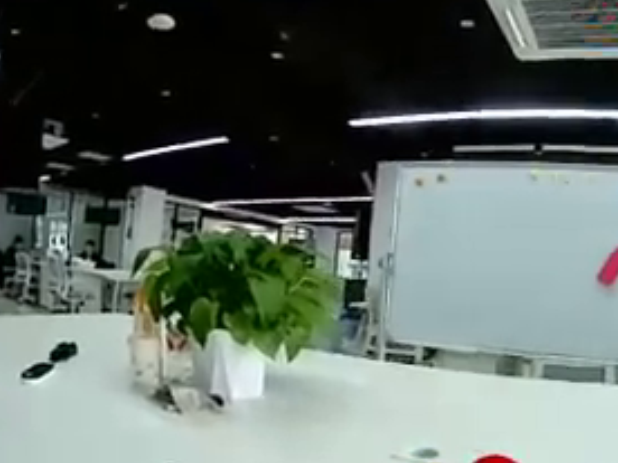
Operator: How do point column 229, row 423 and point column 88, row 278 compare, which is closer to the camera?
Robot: Point column 229, row 423.
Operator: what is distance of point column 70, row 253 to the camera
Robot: 5.63 meters.
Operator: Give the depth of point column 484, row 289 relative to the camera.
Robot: 1.35 meters.
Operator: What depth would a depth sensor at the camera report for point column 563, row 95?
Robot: 3.46 meters.
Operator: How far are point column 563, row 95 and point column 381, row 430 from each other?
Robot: 3.72 meters.
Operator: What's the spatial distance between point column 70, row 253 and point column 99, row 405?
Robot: 5.68 meters.
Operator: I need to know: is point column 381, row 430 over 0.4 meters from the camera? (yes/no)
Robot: Yes.
